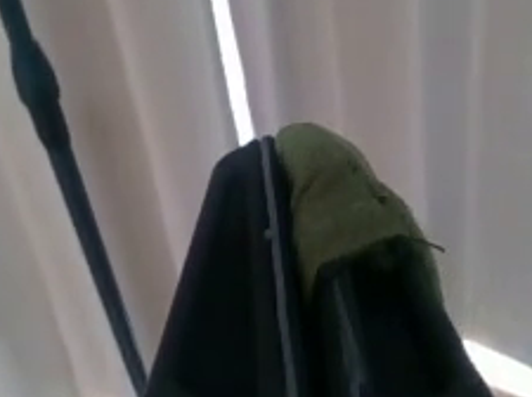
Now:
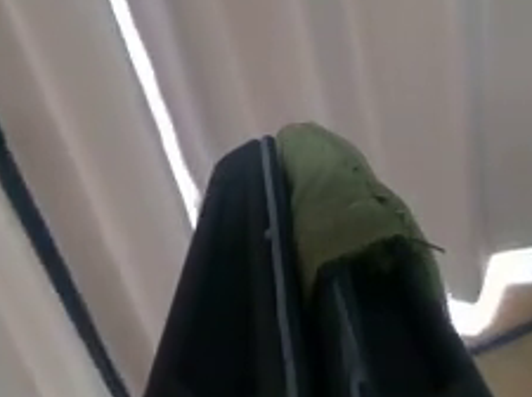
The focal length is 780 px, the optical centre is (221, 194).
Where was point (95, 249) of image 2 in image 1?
[152, 239]
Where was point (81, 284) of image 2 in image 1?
[131, 271]
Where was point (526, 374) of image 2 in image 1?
out of view
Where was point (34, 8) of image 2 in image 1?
out of view
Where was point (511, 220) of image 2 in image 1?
out of view
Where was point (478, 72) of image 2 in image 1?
out of view
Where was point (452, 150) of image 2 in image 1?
out of view
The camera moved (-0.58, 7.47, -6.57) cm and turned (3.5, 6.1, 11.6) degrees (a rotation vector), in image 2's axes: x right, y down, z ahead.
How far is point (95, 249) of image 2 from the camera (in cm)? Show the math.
In image 1: (152, 239)
Lens distortion: small
With the camera's turn undone = (152, 239) rotated by (-3.5, -6.1, -11.6) degrees = (83, 310)
Parallax in y = 310 − 249 = 61 px
Pixels from centre = 310 − 194 = 116 px
Depth = (focal length × move down − pixels from centre × move ahead) / parallax = (780 × 7.47 − 116 × (-6.57)) / 61 = (5826.6 − (-762.12)) / 61 = 6588.72 / 61 = 108.0 cm
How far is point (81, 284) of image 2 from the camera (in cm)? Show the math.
In image 1: (131, 271)
Lens distortion: small
With the camera's turn undone = (131, 271) rotated by (-3.5, -6.1, -11.6) degrees = (68, 346)
Parallax in y = 346 − 284 = 62 px
Pixels from centre = 346 − 194 = 152 px
Depth = (focal length × move down − pixels from centre × move ahead) / parallax = (780 × 7.47 − 152 × (-6.57)) / 62 = (5826.6 − (-998.64)) / 62 = 6825.24 / 62 = 110.1 cm
